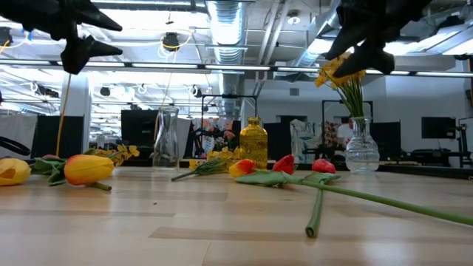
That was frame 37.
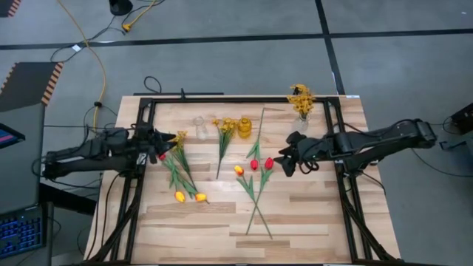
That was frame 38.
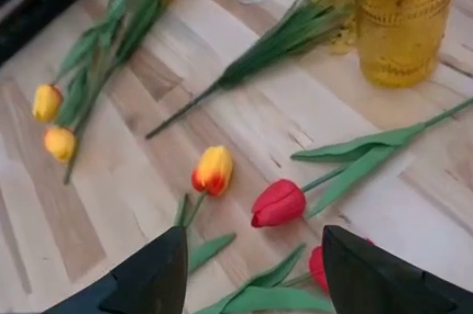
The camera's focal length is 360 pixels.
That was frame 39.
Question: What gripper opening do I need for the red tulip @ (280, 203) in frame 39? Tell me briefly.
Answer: Approximately 4.0 centimetres.

